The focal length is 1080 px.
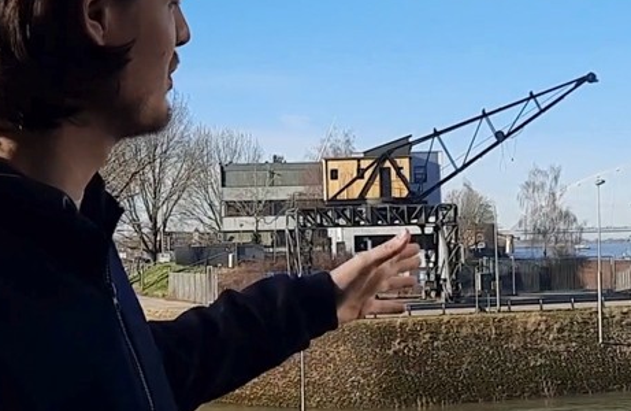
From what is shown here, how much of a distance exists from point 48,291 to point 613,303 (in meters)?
30.9

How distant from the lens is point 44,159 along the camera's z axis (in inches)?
41.7

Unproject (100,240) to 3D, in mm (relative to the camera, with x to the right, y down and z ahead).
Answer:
(-205, 33, 1024)

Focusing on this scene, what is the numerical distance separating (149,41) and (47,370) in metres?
0.36

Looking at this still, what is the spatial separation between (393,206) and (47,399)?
31506 mm

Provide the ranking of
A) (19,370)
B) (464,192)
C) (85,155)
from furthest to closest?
(464,192) → (85,155) → (19,370)

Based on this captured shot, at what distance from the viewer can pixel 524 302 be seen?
32.5 meters

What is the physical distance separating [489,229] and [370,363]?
2258 cm

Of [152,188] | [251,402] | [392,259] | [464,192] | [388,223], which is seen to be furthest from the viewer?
[464,192]

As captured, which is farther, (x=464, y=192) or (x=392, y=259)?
(x=464, y=192)

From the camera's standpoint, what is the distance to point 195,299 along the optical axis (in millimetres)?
31563

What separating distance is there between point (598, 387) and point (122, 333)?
26923 mm

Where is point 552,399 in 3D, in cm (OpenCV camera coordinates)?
(563, 462, 2593)

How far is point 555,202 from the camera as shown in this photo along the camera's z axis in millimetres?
66932

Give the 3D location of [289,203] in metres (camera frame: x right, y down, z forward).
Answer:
(-1.07, -0.08, 44.10)

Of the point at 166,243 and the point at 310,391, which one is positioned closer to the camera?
the point at 310,391

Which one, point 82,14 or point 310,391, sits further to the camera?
point 310,391

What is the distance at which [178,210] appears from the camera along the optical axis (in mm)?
48761

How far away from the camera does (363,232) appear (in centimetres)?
3198

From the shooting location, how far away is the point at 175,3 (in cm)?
113

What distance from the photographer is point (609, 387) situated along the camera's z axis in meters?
26.7

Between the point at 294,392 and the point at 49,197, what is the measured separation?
2497 centimetres

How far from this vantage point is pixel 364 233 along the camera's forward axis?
32030 millimetres
